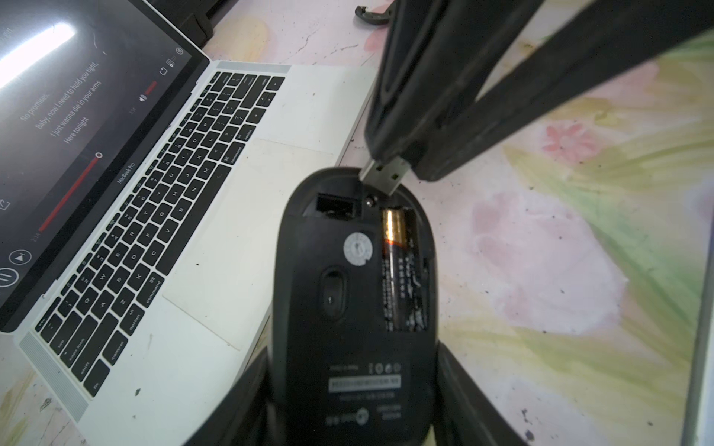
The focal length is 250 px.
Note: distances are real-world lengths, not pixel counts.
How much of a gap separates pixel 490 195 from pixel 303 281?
130 mm

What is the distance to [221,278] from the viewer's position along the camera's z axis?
0.575 ft

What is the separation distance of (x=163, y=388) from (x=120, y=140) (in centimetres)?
22.4

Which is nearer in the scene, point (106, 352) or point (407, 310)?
point (407, 310)

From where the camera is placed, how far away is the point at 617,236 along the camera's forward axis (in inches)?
5.05

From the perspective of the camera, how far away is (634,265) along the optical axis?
122 millimetres

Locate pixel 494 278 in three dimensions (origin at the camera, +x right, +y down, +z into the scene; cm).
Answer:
(7.7, 3.1, 13.6)

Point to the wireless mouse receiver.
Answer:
[382, 174]

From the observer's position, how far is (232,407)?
6.7 cm

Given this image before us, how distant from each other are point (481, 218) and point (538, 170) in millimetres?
45

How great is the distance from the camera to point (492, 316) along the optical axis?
0.13m

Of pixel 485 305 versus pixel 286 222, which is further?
pixel 485 305

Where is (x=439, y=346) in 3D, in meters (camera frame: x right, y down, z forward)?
(0.032, 0.044, 0.091)

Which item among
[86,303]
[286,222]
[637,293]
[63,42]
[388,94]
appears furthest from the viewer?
[63,42]

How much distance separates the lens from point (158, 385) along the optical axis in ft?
0.52

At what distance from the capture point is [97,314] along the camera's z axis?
0.19m

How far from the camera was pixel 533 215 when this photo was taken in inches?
5.63

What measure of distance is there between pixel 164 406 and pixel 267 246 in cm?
10.6
